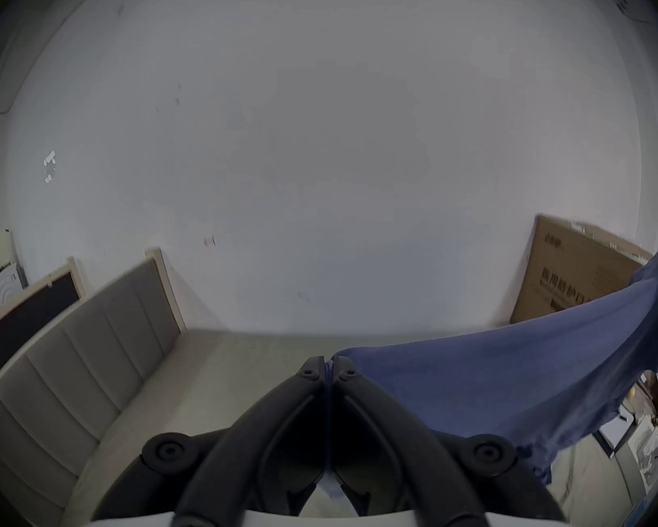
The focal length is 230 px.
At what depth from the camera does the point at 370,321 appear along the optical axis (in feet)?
2.756

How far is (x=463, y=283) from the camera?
0.763m

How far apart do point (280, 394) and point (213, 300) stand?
2.975 feet

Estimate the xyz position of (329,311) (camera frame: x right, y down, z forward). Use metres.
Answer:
(0.000, 0.176, 0.833)

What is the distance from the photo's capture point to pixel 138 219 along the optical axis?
742 millimetres

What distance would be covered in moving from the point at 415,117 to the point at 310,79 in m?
0.343

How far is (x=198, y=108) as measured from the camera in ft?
1.920

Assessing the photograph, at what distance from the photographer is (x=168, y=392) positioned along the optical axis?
55.4 centimetres

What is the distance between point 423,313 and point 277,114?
33.86 inches

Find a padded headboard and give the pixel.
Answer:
(79, 343)

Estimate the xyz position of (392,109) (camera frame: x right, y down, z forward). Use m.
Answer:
(0.191, -0.463, 0.571)

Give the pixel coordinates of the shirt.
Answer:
[508,372]

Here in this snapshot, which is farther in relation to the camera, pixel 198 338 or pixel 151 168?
pixel 198 338

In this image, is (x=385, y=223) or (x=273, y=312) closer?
(x=385, y=223)

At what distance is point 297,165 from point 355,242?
1.002ft

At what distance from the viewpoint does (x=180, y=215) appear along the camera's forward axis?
73.2cm

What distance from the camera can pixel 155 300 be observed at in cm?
72.8

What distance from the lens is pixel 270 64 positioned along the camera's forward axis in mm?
530

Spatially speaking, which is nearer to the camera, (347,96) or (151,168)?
(347,96)
